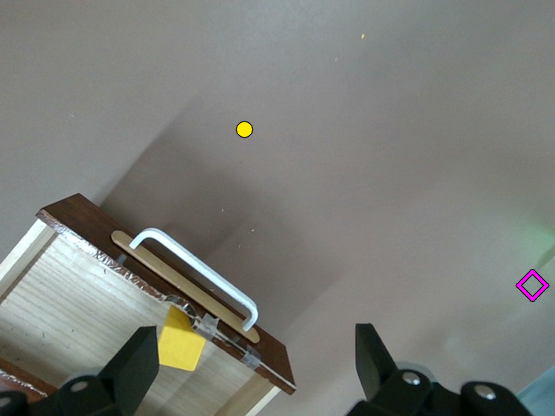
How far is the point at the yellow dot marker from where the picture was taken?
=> It's 0.471 metres away.
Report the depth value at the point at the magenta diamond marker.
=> Looks like 0.593 metres.
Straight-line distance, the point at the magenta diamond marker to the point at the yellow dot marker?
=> About 0.573 metres, straight-line.
